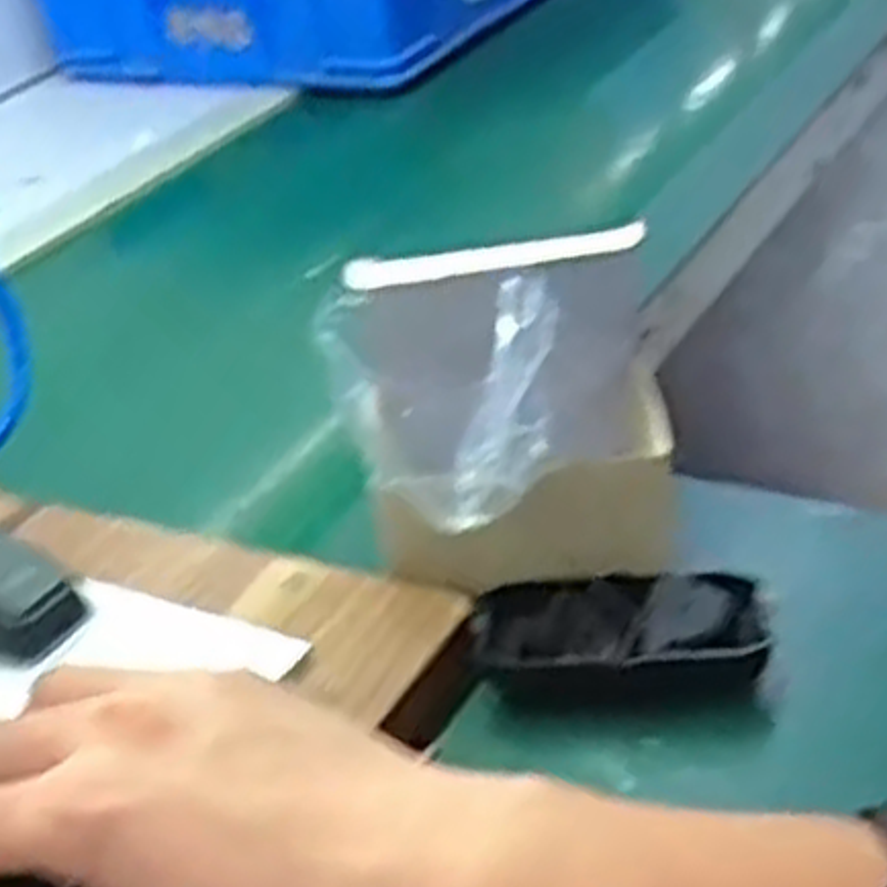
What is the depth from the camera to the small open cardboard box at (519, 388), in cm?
58.9
